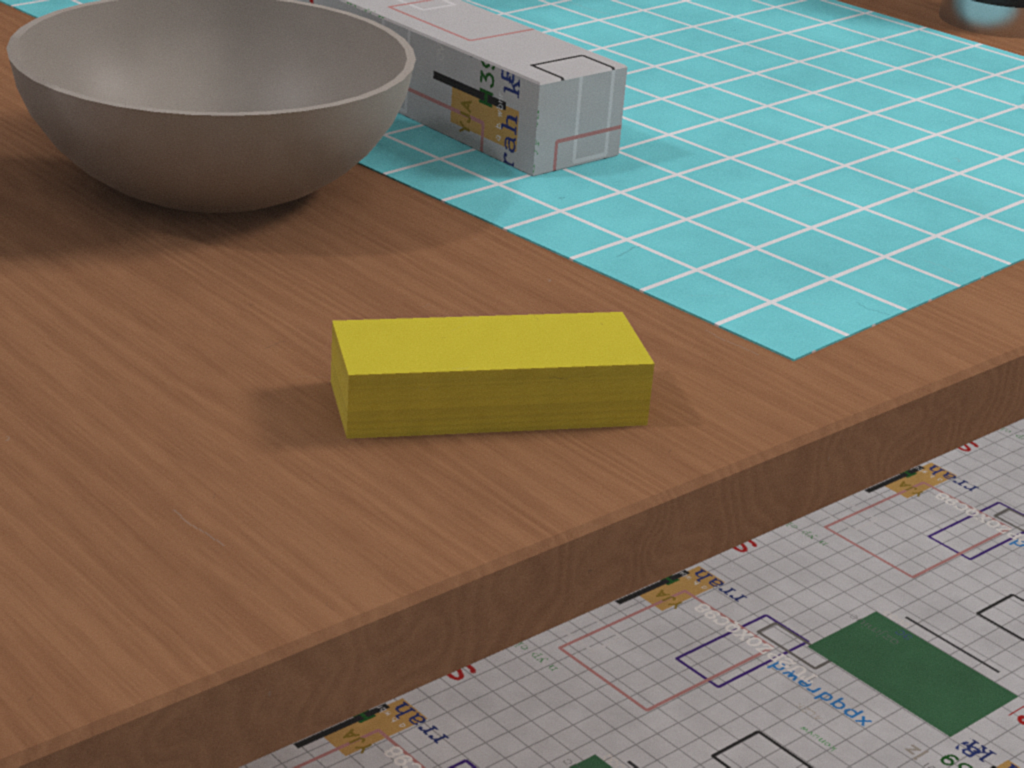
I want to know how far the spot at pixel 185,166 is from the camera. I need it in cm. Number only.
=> 60
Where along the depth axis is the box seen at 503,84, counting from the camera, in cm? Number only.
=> 69
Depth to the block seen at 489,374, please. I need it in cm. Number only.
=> 51
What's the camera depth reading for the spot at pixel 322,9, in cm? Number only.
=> 70
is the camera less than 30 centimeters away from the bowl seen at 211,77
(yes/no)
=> No.
